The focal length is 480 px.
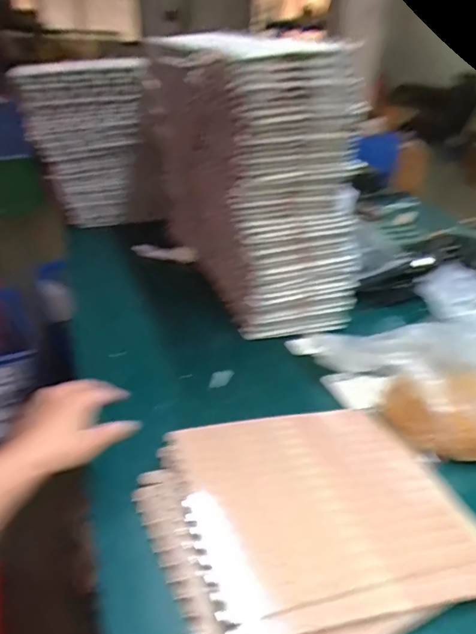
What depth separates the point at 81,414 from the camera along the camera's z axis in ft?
1.616

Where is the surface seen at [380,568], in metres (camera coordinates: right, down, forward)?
(0.136, 0.240, 0.456)

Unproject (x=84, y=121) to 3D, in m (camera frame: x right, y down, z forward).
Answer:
(-0.391, -0.498, 1.219)

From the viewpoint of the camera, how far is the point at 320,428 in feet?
2.065

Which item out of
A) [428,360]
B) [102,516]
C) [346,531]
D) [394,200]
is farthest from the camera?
[394,200]

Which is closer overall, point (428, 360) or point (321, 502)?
point (321, 502)

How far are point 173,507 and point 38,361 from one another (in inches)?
39.55

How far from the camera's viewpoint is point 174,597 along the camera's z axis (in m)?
0.434

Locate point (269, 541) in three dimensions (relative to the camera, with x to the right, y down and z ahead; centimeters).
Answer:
(3.1, 22.1, 47.2)

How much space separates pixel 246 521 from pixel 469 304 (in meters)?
0.578

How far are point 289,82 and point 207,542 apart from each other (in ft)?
1.985

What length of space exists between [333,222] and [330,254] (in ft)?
0.202

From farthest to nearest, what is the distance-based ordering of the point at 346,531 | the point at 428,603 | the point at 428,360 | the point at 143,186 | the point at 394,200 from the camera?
1. the point at 394,200
2. the point at 143,186
3. the point at 428,360
4. the point at 346,531
5. the point at 428,603

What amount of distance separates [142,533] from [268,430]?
0.195 meters

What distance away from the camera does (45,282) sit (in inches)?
71.05

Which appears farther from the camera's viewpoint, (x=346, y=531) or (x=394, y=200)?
(x=394, y=200)

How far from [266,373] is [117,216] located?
0.802m

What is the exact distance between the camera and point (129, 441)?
0.608m

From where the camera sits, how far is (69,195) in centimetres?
130.1

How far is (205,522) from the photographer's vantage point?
19.05 inches

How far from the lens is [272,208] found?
77.5cm

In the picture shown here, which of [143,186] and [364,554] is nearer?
[364,554]

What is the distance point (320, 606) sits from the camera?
420 mm
